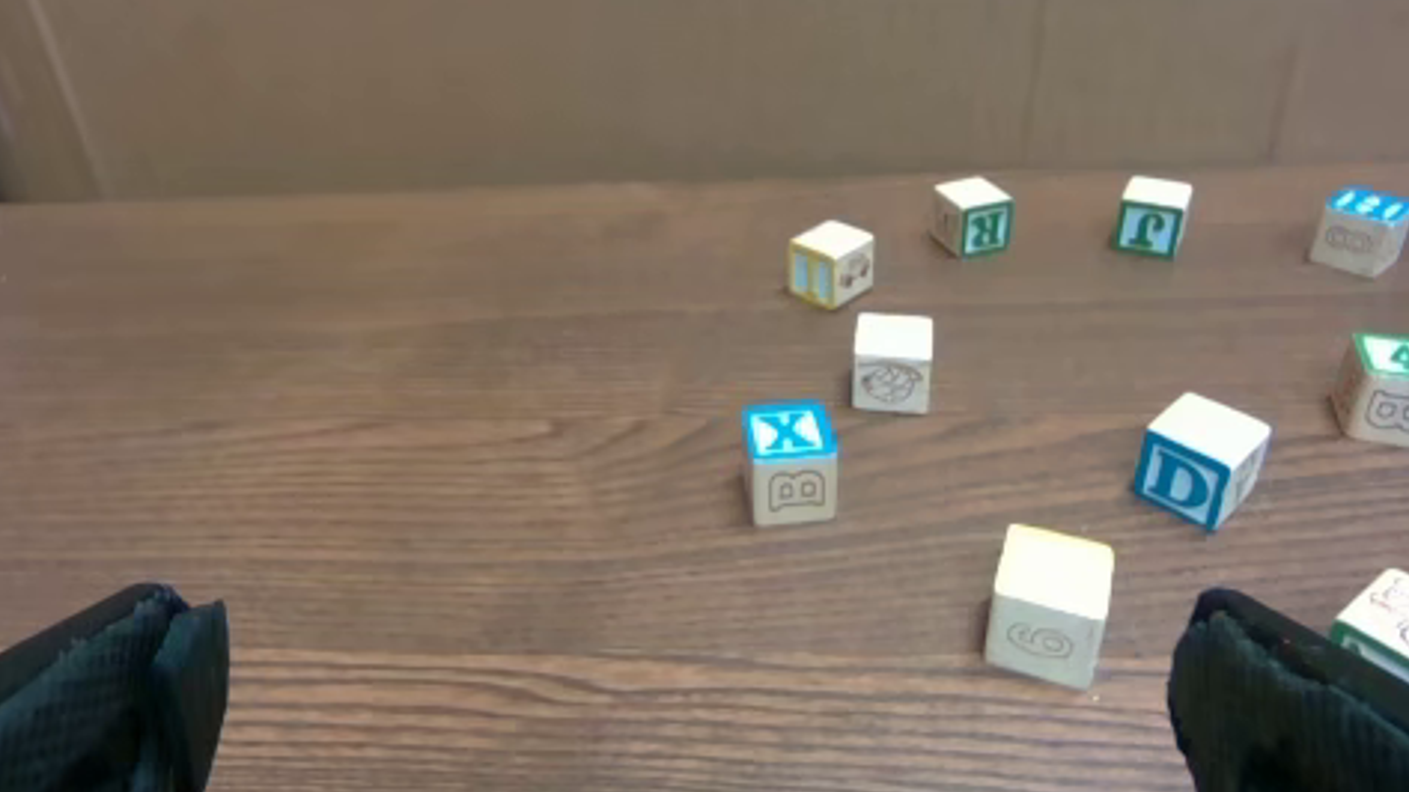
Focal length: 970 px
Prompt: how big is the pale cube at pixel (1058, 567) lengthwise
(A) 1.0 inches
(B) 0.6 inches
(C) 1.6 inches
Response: (C)

